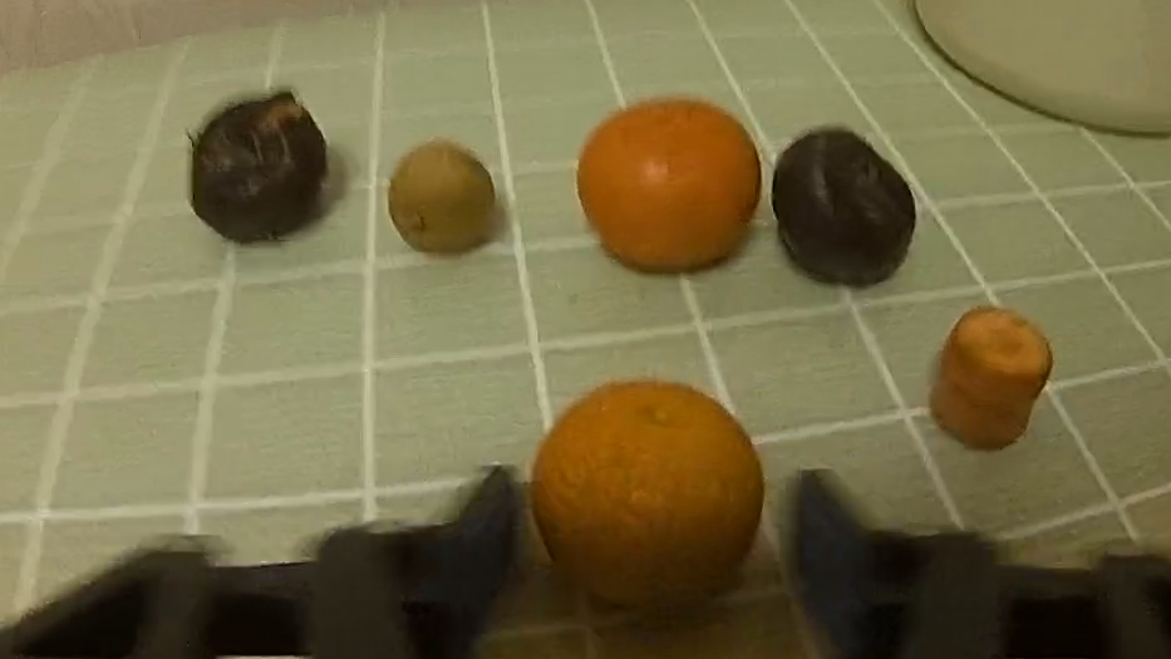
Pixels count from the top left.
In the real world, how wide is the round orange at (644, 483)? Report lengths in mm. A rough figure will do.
36
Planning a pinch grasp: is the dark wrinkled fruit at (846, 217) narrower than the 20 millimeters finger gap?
No.
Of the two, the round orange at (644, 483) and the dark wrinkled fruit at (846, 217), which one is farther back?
dark wrinkled fruit
